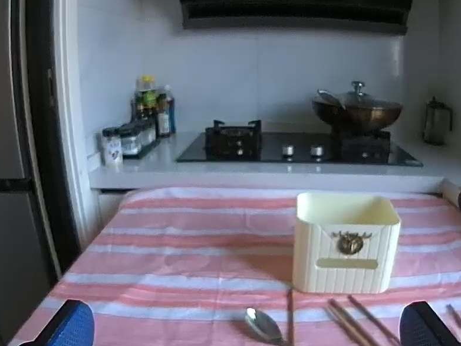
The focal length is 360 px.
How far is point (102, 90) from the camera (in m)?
1.075
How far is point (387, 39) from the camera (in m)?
1.337
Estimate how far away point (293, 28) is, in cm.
135.5
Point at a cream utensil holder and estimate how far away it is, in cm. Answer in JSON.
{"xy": [345, 234], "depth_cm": 51.9}
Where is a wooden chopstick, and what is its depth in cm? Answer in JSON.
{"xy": [289, 287], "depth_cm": 58.2}
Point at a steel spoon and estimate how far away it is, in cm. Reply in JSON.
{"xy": [260, 322], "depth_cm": 48.2}
